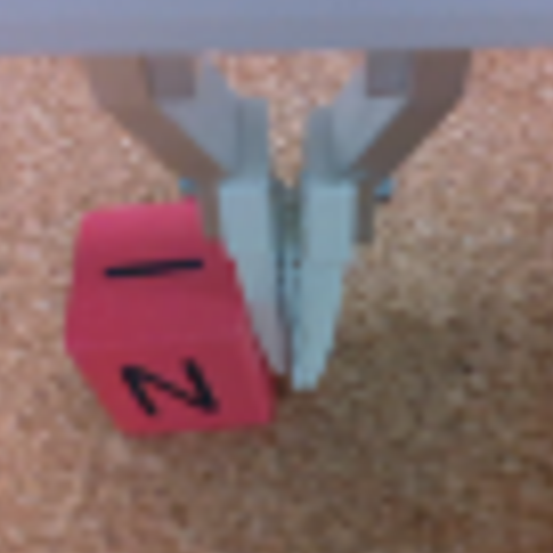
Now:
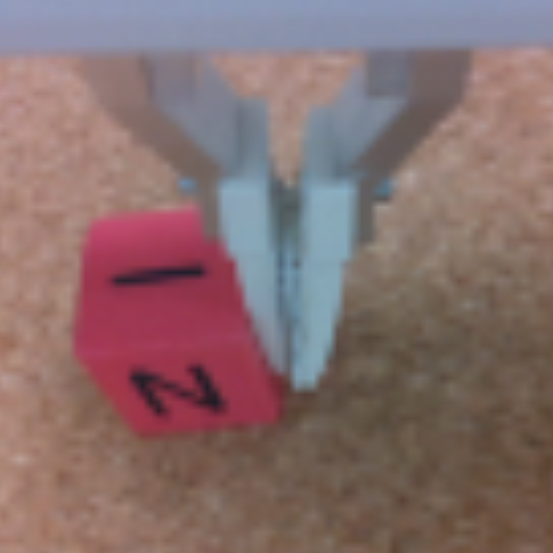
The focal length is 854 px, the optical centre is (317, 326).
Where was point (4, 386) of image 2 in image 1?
out of view
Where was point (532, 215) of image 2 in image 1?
out of view
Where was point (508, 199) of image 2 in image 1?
out of view
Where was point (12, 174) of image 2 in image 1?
out of view
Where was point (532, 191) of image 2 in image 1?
out of view
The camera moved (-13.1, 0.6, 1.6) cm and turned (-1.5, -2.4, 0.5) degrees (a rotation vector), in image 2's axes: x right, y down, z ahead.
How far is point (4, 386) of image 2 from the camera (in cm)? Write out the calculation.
Same point in image 1: out of view, so can't triangulate
Depth ≈ 20.6 cm
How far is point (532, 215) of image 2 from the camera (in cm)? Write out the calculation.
Same point in image 1: out of view, so can't triangulate
Depth ≈ 20.6 cm
